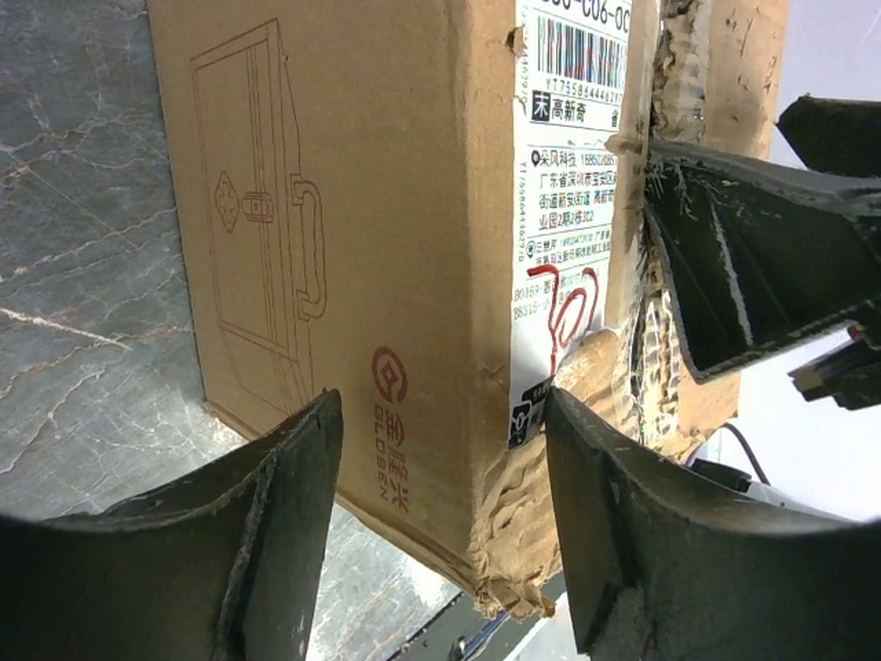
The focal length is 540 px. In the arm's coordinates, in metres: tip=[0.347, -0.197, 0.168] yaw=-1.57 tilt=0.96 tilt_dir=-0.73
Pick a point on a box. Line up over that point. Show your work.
Box: at (395, 172)
Going straight down, the gripper lands at: (440, 402)
Gap right in the picture ≈ -0.016 m
Gap up in the picture ≈ 0.060 m
Picture right, in the arm's axes = (cos(yaw), sin(yaw)) = (cos(-1.57), sin(-1.57)) = (0.001, -1.000)
Picture up, in the arm's axes = (-sin(yaw), cos(yaw)) = (1.000, 0.001)
Move = gap right × picture right + gap up × picture up = -0.016 × (0.001, -1.000) + 0.060 × (1.000, 0.001) = (0.060, 0.016) m
Target = tip + move = (0.347, -0.197) + (0.060, 0.016) = (0.407, -0.181) m
Length of the move = √(0.060² + 0.016²) = 0.062 m
Lined up to begin with (within 0.02 m)? 0.062 ≥ 0.02, so no
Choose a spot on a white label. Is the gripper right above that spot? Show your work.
White label: at (573, 62)
Going straight down, the gripper lands at: (440, 402)
Gap right in the picture ≈ 0.019 m
Gap up in the picture ≈ 0.085 m
Picture right, in the arm's axes = (cos(yaw), sin(yaw)) = (cos(-1.57), sin(-1.57)) = (0.001, -1.000)
Picture up, in the arm's axes = (-sin(yaw), cos(yaw)) = (1.000, 0.001)
Move = gap right × picture right + gap up × picture up = 0.019 × (0.001, -1.000) + 0.085 × (1.000, 0.001) = (0.085, -0.019) m
Target = tip + move = (0.347, -0.197) + (0.085, -0.019) = (0.432, -0.216) m
Length of the move = √(0.085² + (-0.019)²) = 0.087 m
Lined up (within 0.02 m)? 0.087 ≥ 0.02, so no
